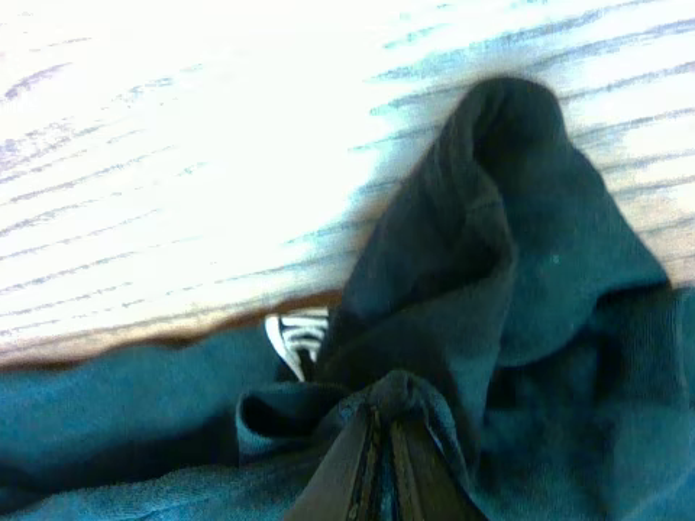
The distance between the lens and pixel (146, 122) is 14.1 cm.
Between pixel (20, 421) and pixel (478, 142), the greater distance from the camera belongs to pixel (20, 421).
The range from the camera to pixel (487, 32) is 11.7 cm.
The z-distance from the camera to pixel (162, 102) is 13.8 cm.
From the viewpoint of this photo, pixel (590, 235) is 11.6 cm away.
